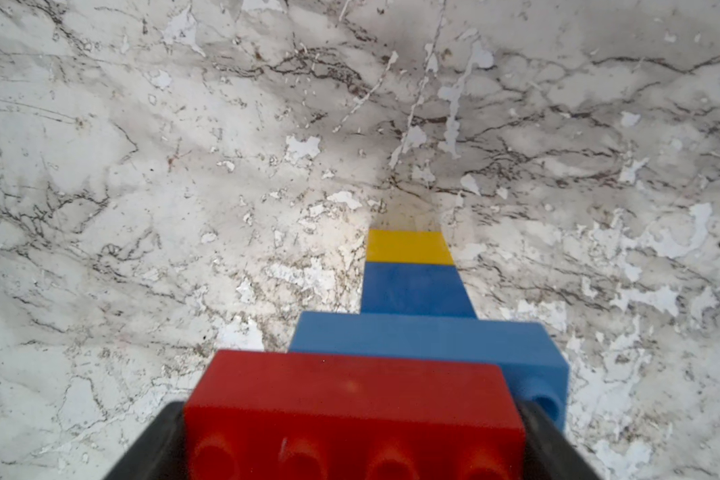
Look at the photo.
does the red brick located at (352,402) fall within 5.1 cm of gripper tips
yes
